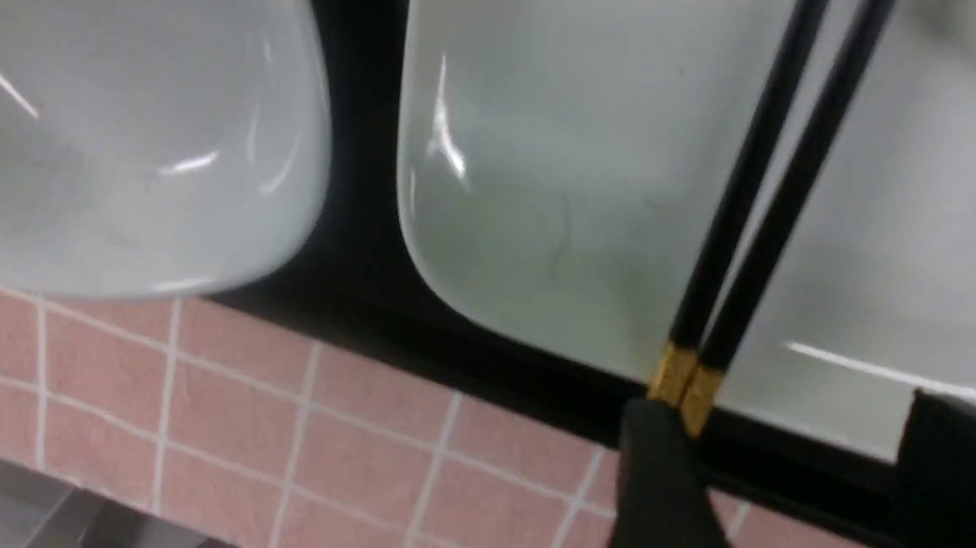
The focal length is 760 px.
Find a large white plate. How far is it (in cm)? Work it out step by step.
Position in the image: (592, 45)
Endpoints: (407, 46), (731, 165)
Size in pixels = √((731 - 407)² + (165 - 46)²) = 345 px
True size ≈ 8.2 cm
Distance from the camera = focal length · true size / size in pixels = 760 · 8.2 / 345 = 18.1 cm
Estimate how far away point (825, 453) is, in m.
0.221
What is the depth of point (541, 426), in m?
0.243
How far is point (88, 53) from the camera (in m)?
0.208
